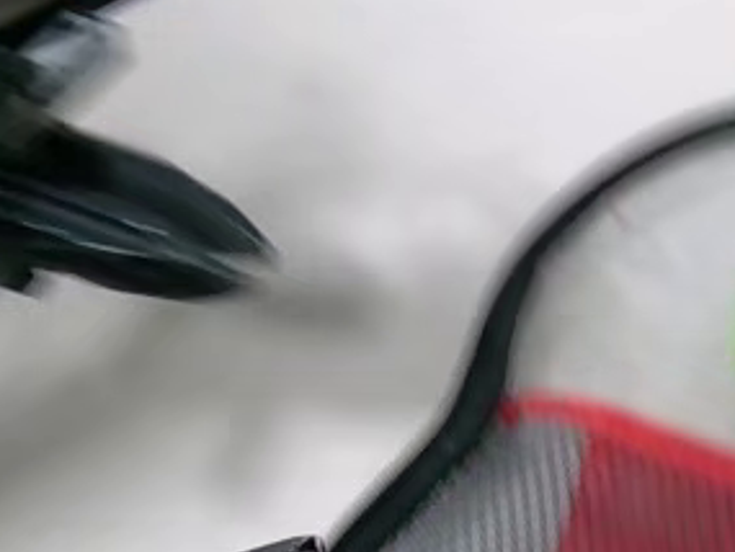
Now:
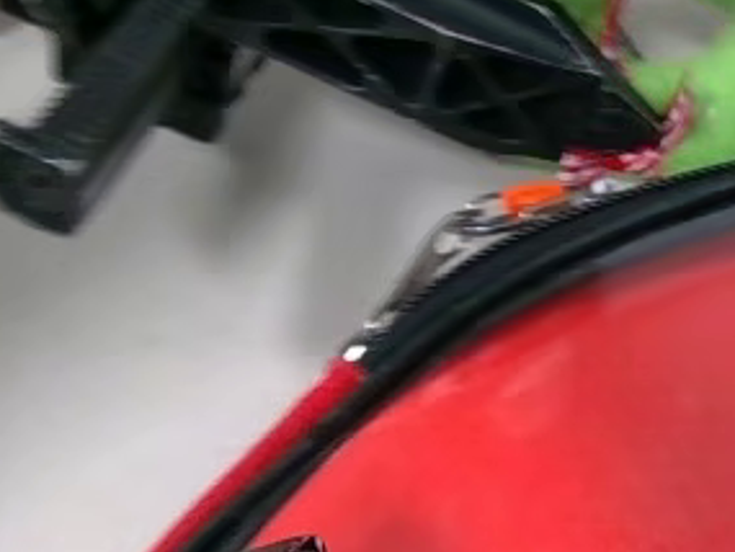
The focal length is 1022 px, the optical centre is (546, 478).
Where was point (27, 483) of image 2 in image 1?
out of view
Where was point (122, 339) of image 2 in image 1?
[272, 473]
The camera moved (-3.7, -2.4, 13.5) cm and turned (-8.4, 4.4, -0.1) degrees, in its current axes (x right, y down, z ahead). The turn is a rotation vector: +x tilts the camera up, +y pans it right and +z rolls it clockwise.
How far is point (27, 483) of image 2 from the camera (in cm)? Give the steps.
In image 1: out of view, so can't triangulate
Depth by eye ≈ 17.7 cm
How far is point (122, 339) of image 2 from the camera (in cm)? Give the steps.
In image 1: (272, 473)
Lens distortion: small
With the camera's turn undone = (272, 473) rotated by (8.4, -4.4, 0.1) degrees = (182, 319)
Parallax in x = 182 - 122 = 60 px
Pixels from centre = 182 - 546 = -364 px
Depth = (focal length · move right - pixels from centre · move ahead) / parallax = (1022 · (-3.7) - (-364) · 13.5) / 60 = (-3781.4 - (-4914)) / 60 = 1132.6 / 60 = 18.9 cm
